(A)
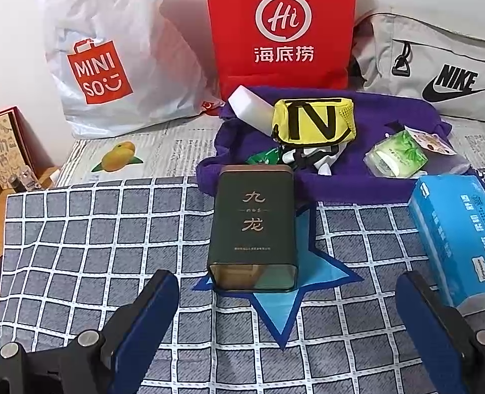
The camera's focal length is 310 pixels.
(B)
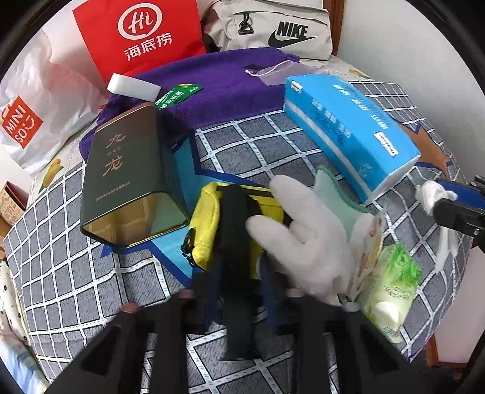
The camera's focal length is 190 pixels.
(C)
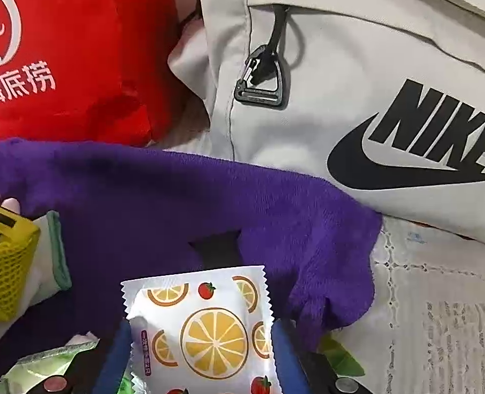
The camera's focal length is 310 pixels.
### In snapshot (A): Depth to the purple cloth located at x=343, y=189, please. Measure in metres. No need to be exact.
0.35 metres

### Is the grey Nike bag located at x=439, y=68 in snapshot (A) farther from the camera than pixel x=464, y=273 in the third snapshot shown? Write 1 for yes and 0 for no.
1

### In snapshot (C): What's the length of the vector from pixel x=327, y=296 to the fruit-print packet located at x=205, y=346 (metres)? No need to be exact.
0.06 metres

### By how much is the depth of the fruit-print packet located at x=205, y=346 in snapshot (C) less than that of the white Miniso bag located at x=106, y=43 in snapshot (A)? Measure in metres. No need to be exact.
0.24 metres

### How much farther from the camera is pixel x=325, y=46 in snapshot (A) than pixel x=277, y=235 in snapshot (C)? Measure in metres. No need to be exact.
0.26 metres

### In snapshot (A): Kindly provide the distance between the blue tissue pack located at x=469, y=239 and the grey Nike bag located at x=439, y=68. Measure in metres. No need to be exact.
0.34 metres

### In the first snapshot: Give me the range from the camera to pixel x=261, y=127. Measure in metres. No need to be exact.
0.42 metres

